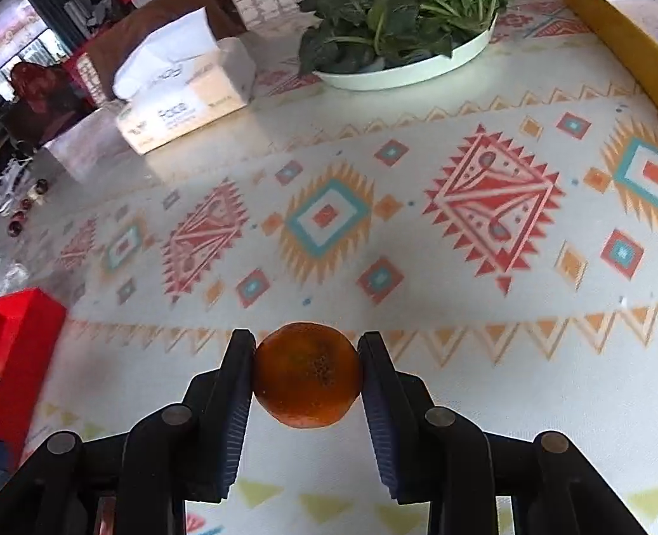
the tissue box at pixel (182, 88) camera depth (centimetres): 31.6
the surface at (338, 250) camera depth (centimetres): 19.6
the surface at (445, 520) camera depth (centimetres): 5.4
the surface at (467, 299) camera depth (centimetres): 15.4
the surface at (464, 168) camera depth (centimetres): 19.4
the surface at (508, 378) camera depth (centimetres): 12.9
